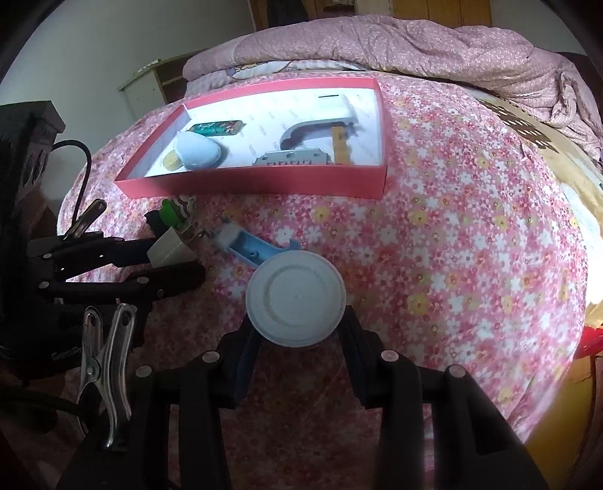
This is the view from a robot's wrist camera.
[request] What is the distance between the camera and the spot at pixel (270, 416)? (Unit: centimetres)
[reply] Estimated at 10.2 cm.
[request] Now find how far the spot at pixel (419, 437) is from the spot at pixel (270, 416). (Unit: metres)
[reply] I'd say 0.088 m.
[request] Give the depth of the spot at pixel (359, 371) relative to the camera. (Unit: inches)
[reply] Somewhere near 2.8 in.
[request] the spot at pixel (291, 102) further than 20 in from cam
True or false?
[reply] false
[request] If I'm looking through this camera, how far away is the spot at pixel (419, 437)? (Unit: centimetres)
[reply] Its depth is about 4.0 cm.
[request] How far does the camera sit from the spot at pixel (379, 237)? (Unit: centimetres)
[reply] Close to 14.4 cm.
